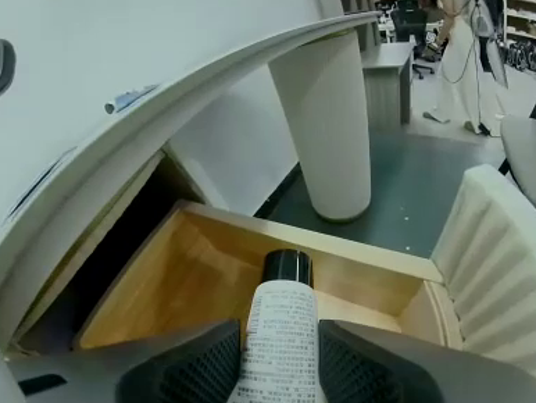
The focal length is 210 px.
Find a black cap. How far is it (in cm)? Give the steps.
Location: (282, 264)
Endpoints: (263, 265), (311, 268)
Apparent span = √((311 − 263)² + (268 − 265)²) = 48 px
Physical span ≈ 2.7 cm
Depth = focal length × physical span ÷ apparent span = 210 × 2.7 ÷ 48 = 11.8 cm
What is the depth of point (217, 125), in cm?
73.6
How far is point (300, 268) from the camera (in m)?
0.11
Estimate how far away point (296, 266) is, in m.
0.11
